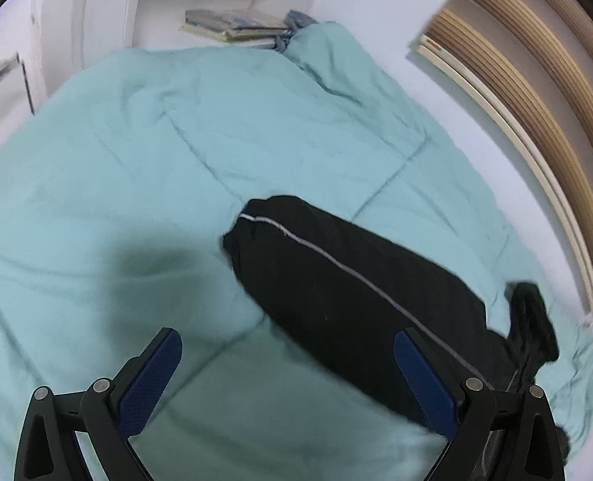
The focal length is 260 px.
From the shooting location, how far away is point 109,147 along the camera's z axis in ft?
0.707

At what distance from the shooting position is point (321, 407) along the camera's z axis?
199 millimetres

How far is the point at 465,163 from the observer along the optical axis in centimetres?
56.2

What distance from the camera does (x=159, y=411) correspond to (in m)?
0.151

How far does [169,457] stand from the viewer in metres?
0.131

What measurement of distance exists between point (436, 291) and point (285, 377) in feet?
0.706

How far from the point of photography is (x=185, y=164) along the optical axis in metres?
0.259

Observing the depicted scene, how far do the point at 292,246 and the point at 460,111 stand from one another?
663mm

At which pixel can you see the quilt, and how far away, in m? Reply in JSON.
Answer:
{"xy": [171, 147], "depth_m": 0.259}

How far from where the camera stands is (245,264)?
220mm

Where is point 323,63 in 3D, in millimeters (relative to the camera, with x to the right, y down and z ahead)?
(61, -395, 468)

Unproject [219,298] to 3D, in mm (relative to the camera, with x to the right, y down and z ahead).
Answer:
(-68, 51, 215)

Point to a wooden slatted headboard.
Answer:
[544, 97]

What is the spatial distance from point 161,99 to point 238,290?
0.887ft

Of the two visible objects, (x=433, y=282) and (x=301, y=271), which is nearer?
(x=301, y=271)

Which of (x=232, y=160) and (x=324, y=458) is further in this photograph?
(x=232, y=160)

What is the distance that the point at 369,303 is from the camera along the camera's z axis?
23.8 centimetres

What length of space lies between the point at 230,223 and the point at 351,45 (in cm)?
56.4

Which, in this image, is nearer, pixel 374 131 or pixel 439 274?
pixel 439 274
